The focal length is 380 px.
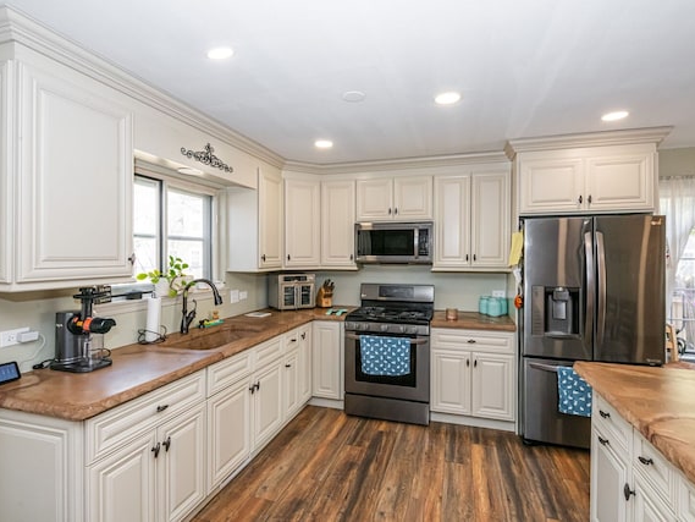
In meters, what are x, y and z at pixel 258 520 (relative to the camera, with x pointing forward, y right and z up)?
(2.08, -0.49, -1.41)

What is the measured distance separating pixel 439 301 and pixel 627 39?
265cm

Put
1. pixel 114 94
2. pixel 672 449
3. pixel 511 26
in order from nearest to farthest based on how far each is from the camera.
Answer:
pixel 672 449 → pixel 511 26 → pixel 114 94

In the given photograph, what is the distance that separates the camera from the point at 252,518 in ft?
6.85

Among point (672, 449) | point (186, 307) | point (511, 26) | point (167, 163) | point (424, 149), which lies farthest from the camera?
point (424, 149)

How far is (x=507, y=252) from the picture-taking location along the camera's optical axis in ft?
11.2

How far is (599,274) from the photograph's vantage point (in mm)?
2726

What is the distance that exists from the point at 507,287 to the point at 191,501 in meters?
3.06

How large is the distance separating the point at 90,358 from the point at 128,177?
95 cm

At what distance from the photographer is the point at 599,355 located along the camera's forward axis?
2.76m

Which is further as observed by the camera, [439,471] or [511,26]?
[439,471]

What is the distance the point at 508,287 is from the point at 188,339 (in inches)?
111

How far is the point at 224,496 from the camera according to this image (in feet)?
7.45

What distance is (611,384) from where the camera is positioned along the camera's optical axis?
1606 millimetres

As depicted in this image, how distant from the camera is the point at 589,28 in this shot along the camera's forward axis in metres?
1.58

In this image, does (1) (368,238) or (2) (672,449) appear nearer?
(2) (672,449)

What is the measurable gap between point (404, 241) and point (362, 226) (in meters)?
0.45

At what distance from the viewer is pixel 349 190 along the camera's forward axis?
12.7 ft

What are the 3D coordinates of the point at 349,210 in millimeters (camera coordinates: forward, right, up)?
(3877, 25, 510)

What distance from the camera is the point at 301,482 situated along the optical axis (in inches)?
95.8

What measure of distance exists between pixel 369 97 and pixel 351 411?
8.53 ft

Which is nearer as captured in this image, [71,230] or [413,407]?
[71,230]

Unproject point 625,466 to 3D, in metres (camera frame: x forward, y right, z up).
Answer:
(1.45, 1.06, -0.78)
